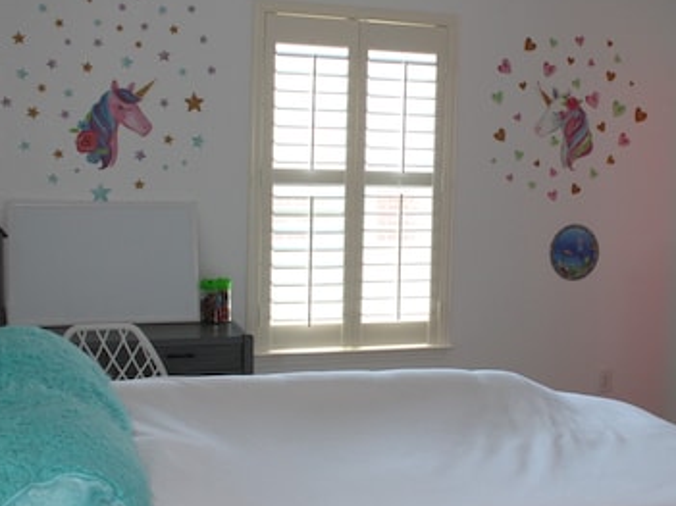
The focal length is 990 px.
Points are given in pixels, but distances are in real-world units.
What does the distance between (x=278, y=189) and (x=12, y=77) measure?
115 cm

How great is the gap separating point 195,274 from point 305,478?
7.23ft

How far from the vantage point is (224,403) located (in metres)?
2.59

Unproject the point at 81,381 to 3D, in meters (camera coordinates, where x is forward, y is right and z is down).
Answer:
(2.09, -0.52, 0.26)

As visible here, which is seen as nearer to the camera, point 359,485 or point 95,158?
point 359,485

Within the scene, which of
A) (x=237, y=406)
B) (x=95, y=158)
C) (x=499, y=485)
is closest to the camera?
(x=499, y=485)

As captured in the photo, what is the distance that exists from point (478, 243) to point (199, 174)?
51.9 inches

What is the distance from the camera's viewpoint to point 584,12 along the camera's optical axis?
15.2 feet

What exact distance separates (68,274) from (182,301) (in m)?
0.46

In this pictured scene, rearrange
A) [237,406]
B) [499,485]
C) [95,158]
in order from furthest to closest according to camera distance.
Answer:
[95,158]
[237,406]
[499,485]

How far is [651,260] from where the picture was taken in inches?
192

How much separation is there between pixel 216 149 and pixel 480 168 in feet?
3.97

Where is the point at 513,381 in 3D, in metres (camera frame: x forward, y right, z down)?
(2.82, 0.50, 0.37)

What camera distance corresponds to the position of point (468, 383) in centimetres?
277

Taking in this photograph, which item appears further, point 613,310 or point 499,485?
point 613,310

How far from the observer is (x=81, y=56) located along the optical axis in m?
4.09

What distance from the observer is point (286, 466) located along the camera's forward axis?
2178 mm

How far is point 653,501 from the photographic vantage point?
6.25ft

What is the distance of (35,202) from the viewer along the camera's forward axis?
13.4 ft

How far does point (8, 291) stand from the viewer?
13.2 feet

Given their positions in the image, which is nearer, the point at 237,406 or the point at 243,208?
the point at 237,406

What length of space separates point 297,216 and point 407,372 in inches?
64.8

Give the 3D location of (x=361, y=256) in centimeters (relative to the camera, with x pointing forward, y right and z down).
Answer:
(445, 11, 2)
